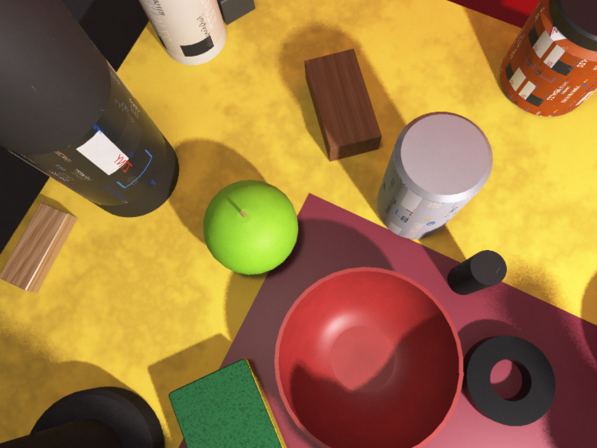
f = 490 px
From the camera, how far is the block located at (342,105)?
Answer:
The camera is 44.1cm from the block located at (342,105).
Depth to point (554,23), please.
Answer:
That's 36.9cm.
whats closer to the camera the can located at (433,173) or point (22,209)
Answer:
It's the can located at (433,173).
